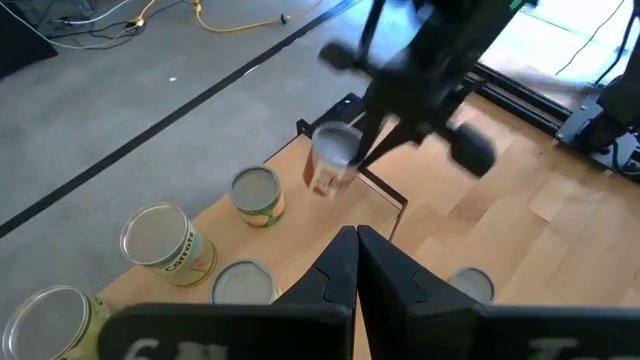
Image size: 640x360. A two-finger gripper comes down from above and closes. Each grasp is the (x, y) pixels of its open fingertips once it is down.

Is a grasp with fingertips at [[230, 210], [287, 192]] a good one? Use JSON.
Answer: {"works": true}

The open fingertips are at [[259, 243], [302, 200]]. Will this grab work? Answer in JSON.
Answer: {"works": false, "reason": "slips"}

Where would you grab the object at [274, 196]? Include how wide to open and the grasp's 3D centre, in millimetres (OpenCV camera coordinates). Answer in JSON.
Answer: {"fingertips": [[228, 211], [288, 186]], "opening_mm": 86, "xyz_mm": [-86, 21, 434]}

